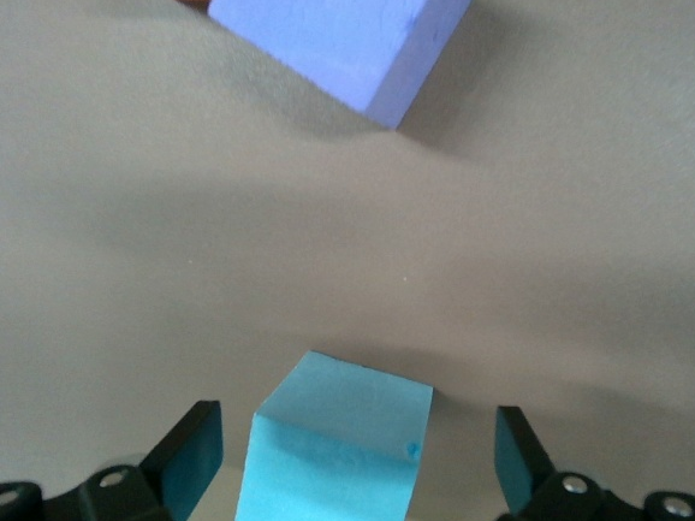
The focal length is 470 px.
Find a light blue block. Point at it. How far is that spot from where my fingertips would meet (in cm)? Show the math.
Where the fingertips would meet: pixel (359, 429), depth ≈ 16.4 cm
Light blue block: pixel (338, 434), depth ≈ 16.6 cm
Forward = object depth − fingertip depth = 16.6 − 16.4 = 0.2 cm
Right of the fingertips ≈ -0.8 cm
Down from the fingertips ≈ 0.3 cm
Total distance = √(forward² + right² + down²) = √(0.2² + (-0.8)² + 0.3²) = 0.9 cm
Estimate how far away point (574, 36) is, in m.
0.177
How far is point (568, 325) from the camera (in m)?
0.197
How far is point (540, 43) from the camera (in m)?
0.179
